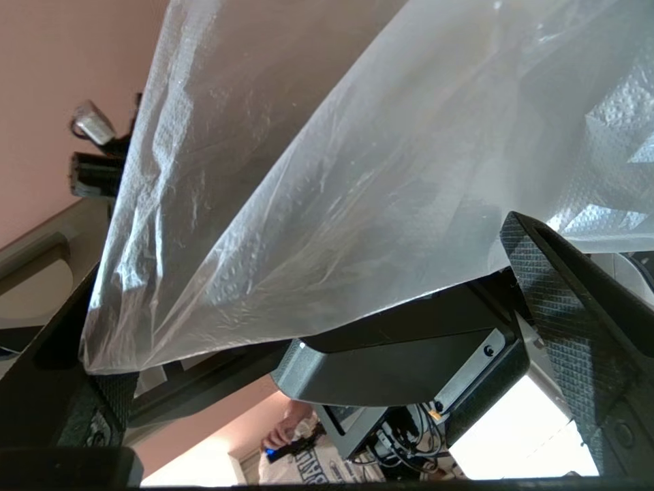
i need the depth for the point at [407, 317]
Reply in plain English.
I'd estimate 39.5 centimetres.
Which one's nearer, the point at [44, 163] or the point at [417, 336]? Reply in plain English.
The point at [417, 336] is the nearer one.
Can you tell how far the point at [9, 96] is from the camera? Reply in plain English.
It's roughly 63.6 centimetres from the lens.
Please report the distance between the lens and the point at [69, 239]. Reply in plain English.
About 84.3 centimetres.
Tell me how far into the scene the point at [107, 65] sits, measured from the camera. Reply in plain English.
68.1 centimetres, roughly.
